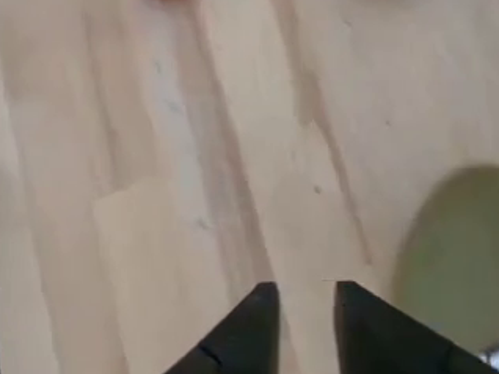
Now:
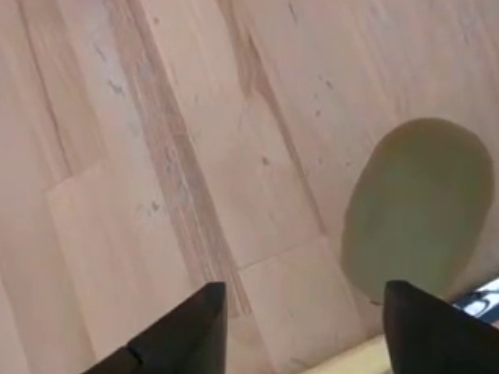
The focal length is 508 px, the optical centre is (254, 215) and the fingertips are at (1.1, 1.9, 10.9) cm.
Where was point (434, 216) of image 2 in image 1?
[491, 260]
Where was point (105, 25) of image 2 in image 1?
[168, 47]
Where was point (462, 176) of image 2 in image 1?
out of view
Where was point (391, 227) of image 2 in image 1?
[446, 266]
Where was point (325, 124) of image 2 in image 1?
[380, 160]
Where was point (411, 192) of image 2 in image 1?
[470, 234]
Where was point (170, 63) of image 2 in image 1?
[229, 88]
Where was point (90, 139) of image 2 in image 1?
[142, 153]
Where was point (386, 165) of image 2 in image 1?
[442, 205]
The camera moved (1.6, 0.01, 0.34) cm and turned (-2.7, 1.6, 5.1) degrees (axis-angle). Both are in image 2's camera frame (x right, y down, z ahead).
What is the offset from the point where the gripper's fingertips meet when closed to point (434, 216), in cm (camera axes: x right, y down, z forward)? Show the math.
In image 1: (491, 260)
Lens distortion: small
With the camera's turn undone = (491, 260) rotated by (2.7, -1.6, -5.1) degrees = (475, 215)
Parallax in x = 475 - 434 = 41 px
Pixels from centre = 475 - 254 = 221 px
Depth = (focal length * move right - pixels from centre * move ahead) / parallax = (508 * 1.6 - 221 * 0.34) / 41 = (812.8 - 75.14) / 41 = 737.66 / 41 = 18.0 cm
Right of the camera = (x - centre x) * depth / focal length = (434 - 254) * 18.0 / 508 = 6.4 cm
Down from the camera = (y - centre y) * depth / focal length = (216 - 215) * 18.0 / 508 = 0.0 cm
Offset = (right, down, depth) - fingertips = (6.4, 0.0, 18.0) - (1.1, 1.9, 10.9) = (5.3, -1.9, 7.1) cm
Would the fingertips close on that exact spot? no
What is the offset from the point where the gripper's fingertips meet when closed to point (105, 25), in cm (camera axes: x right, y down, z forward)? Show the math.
In image 1: (168, 47)
Lens distortion: small
With the camera's turn undone = (168, 47) rotated by (2.7, -1.6, -5.1) degrees = (136, 28)
Parallax in x = 136 - 105 = 31 px
Pixels from centre = 136 - 254 = -118 px
Depth = (focal length * move right - pixels from centre * move ahead) / parallax = (508 * 1.6 - (-118) * 0.34) / 31 = (812.8 - (-40.12)) / 31 = 852.92 / 31 = 27.5 cm
Right of the camera = (x - centre x) * depth / focal length = (105 - 254) * 27.5 / 508 = -8.1 cm
Down from the camera = (y - centre y) * depth / focal length = (25 - 215) * 27.5 / 508 = -10.3 cm
Offset = (right, down, depth) - fingertips = (-8.1, -10.3, 27.5) - (1.1, 1.9, 10.9) = (-9.2, -12.2, 16.6) cm
Would the fingertips close on that exact spot? no
